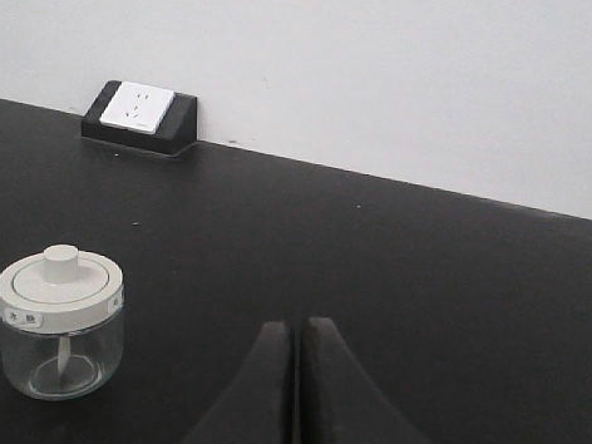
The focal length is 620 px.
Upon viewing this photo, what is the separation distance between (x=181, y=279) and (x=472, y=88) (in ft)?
1.578

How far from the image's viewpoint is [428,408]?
0.481m

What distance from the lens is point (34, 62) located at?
99.5cm

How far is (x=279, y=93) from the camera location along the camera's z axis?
90.8cm

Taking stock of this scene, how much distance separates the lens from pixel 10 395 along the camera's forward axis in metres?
0.441

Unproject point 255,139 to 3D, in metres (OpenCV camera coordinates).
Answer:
(-0.062, -0.126, 0.948)

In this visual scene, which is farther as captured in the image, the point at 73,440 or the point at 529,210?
the point at 529,210

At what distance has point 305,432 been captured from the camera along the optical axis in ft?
0.370

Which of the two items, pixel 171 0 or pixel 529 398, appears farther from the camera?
pixel 171 0

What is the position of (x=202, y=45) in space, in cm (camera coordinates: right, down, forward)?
(-13.7, -26.0, 91.0)

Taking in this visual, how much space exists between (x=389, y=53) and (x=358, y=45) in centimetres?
4.4

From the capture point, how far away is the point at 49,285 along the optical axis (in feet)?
1.377

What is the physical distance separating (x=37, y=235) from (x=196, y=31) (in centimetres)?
40.9

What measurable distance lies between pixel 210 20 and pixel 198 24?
19 millimetres

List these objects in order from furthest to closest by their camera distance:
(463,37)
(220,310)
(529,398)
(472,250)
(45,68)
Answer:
(45,68) > (463,37) > (472,250) > (220,310) > (529,398)

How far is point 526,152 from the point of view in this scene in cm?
85.3

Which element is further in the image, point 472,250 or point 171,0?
point 171,0

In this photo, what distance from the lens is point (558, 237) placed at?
0.795 meters

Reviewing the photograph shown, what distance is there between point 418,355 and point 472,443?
0.324 feet

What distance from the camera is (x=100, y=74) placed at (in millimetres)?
973

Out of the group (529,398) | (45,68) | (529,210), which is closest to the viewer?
(529,398)

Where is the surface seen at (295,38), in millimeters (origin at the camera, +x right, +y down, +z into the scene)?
(-1, -259, 868)

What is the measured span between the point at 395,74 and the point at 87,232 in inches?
18.15
